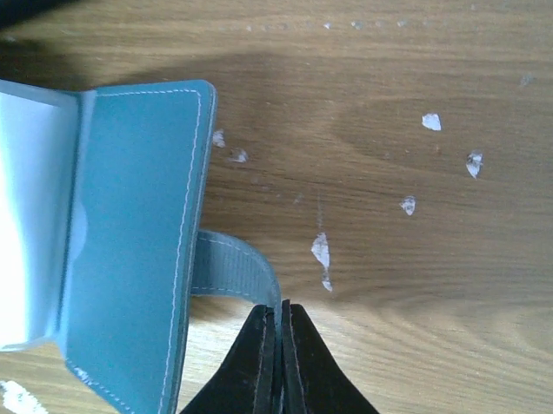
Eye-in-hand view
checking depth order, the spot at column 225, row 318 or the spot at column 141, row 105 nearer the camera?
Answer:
The spot at column 141, row 105.
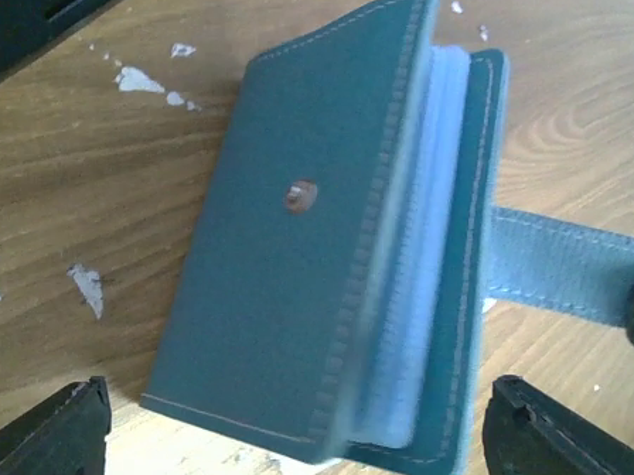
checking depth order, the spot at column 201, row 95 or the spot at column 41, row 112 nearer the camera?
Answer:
The spot at column 41, row 112.
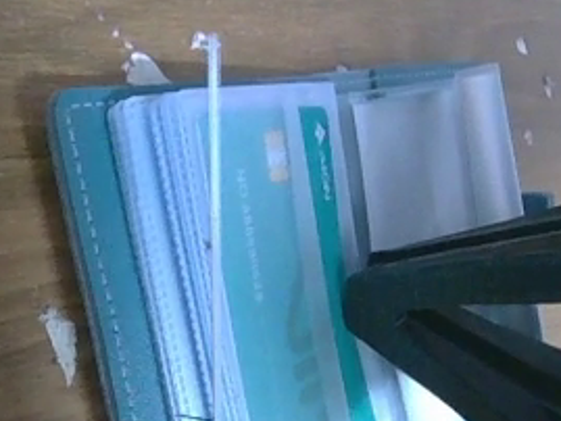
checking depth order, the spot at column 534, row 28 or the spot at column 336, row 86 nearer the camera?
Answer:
The spot at column 336, row 86.
